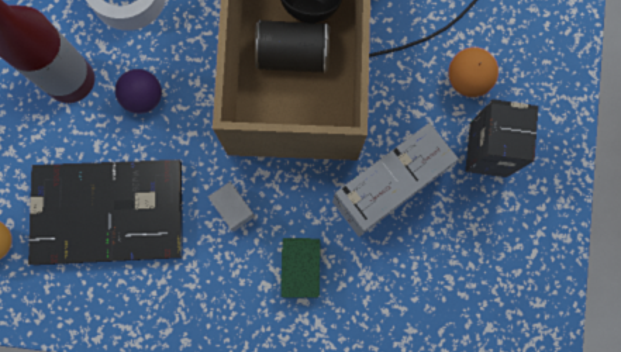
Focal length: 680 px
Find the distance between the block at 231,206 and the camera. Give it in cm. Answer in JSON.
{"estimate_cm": 100.4}
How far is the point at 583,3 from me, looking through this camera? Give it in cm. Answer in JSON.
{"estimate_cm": 110.3}
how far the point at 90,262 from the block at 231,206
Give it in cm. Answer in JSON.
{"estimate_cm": 22.3}
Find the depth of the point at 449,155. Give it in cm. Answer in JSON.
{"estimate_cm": 95.7}
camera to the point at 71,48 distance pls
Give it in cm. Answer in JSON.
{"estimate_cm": 97.1}
